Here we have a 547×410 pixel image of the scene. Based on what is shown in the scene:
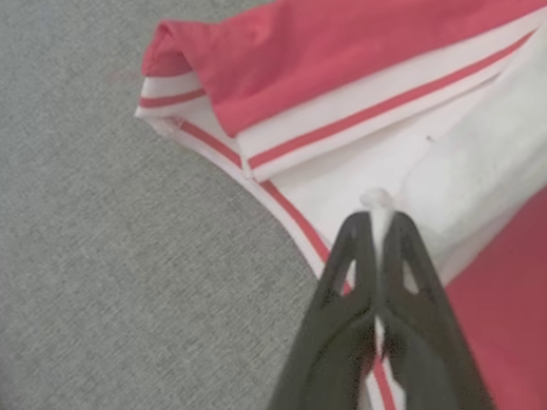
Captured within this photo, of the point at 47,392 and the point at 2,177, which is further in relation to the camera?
the point at 2,177

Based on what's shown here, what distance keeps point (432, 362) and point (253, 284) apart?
0.357ft

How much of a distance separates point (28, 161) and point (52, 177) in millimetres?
16

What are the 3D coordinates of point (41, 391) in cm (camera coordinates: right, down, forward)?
(-7.4, 6.1, 18.7)

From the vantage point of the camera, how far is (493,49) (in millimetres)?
153

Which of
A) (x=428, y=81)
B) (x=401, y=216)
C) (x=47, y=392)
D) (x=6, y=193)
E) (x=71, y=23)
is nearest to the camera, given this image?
(x=401, y=216)

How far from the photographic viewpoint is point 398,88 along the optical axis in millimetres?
162

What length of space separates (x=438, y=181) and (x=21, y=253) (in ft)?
0.54

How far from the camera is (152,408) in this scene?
0.566 ft

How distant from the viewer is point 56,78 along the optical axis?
0.791ft

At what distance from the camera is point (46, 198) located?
0.22m

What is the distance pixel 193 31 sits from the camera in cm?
17.0

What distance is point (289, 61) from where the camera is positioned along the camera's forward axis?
0.562ft

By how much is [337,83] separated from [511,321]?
0.09m

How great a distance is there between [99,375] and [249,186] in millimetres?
78

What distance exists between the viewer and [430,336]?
7.3cm

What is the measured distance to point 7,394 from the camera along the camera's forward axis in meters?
0.19

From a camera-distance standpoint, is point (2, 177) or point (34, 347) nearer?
point (34, 347)

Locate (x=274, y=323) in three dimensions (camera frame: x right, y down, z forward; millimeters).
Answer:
(1, 37, 168)

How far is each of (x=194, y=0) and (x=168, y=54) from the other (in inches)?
2.79

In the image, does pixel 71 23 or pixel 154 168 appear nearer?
pixel 154 168

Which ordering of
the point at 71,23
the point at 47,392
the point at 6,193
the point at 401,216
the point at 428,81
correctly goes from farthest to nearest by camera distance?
the point at 71,23
the point at 6,193
the point at 47,392
the point at 428,81
the point at 401,216

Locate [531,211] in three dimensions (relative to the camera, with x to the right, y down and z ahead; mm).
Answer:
(78, 2, 146)
